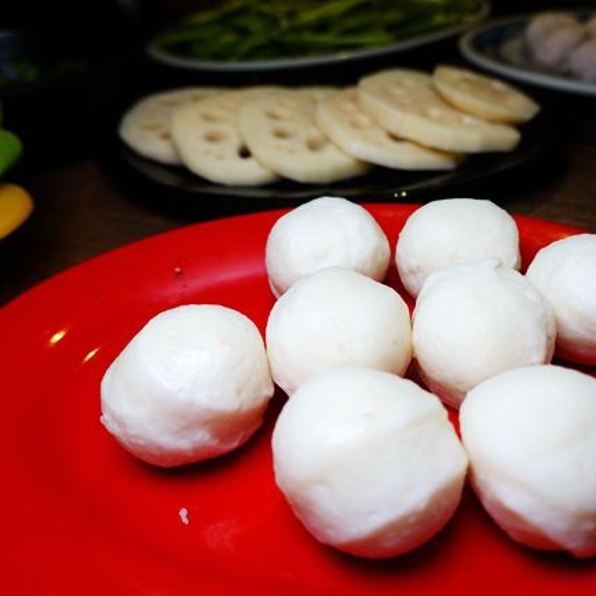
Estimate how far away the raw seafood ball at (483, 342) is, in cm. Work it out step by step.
Opposite edges: (456, 265), (456, 408)
True size: about 4.1 cm
Size in pixels = 408 - 265 = 143 px
Focal length: about 600 px
Depth = focal length * true size / size in pixels = 600 * 4.1 / 143 = 17.2 cm
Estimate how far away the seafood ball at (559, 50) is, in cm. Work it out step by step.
Opposite edges: (577, 24), (544, 67)
True size: about 3.8 cm
Size in pixels = sqrt((577 - 544)^2 + (67 - 24)^2) = 54 px
Depth = focal length * true size / size in pixels = 600 * 3.8 / 54 = 42.2 cm
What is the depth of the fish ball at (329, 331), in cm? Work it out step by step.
Opposite edges: (265, 331), (411, 331)
True size: about 4.0 cm
Size in pixels = 411 - 265 = 146 px
Depth = focal length * true size / size in pixels = 600 * 4.0 / 146 = 16.4 cm
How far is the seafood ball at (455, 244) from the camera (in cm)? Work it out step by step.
Opposite edges: (394, 259), (517, 227)
True size: about 4.1 cm
Size in pixels = sqrt((517 - 394)^2 + (259 - 227)^2) = 127 px
Depth = focal length * true size / size in pixels = 600 * 4.1 / 127 = 19.4 cm
